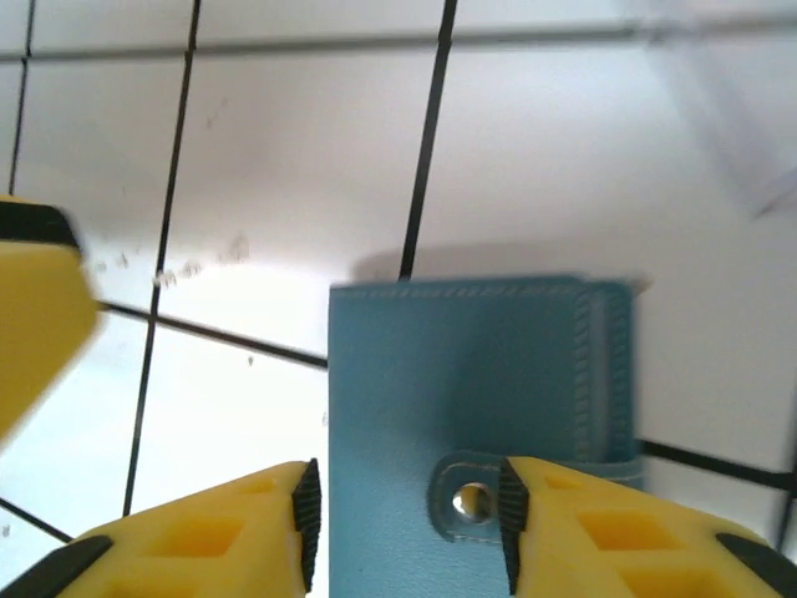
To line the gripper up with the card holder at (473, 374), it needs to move 1.6 cm to the right.
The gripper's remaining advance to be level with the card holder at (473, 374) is 2.9 cm.
